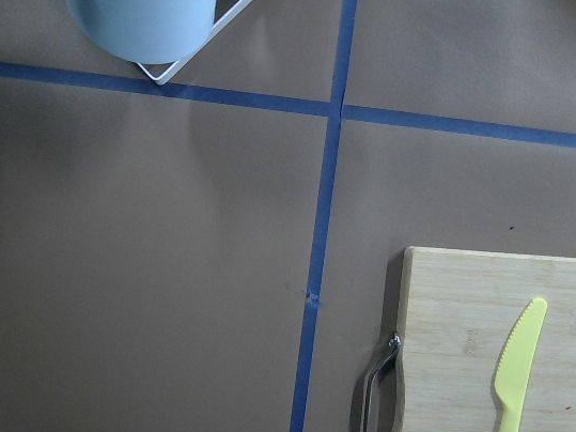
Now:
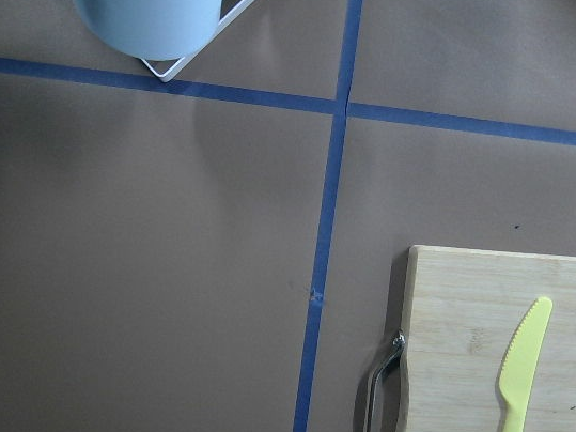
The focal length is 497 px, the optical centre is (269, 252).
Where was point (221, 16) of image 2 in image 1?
[215, 19]
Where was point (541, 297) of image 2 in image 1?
[535, 298]
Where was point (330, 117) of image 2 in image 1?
[325, 119]
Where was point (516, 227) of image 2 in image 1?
[511, 228]
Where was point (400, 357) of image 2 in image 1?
[395, 358]
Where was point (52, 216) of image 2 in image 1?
[48, 219]
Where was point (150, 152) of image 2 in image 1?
[145, 155]
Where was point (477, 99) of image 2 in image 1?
[471, 101]
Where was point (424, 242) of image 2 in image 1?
[419, 243]
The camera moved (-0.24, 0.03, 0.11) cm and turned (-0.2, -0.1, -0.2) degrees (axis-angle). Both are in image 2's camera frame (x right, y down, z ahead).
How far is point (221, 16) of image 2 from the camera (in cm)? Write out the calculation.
Match in image 1: (215, 19)
Lens distortion: small
Without the rotation = (215, 19) rotated by (0.2, 0.1, 0.2) degrees = (217, 17)
Disparity in x = 217 - 221 = -4 px, too small to triangulate
Estimated depth ≈ 32.7 cm
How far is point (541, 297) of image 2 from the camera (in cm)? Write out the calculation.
Match in image 1: (535, 298)
Lens distortion: small
Without the rotation = (535, 298) rotated by (0.2, 0.1, 0.2) degrees = (536, 297)
Disparity in x = 536 - 541 = -5 px, too small to triangulate
Estimated depth ≈ 33.7 cm
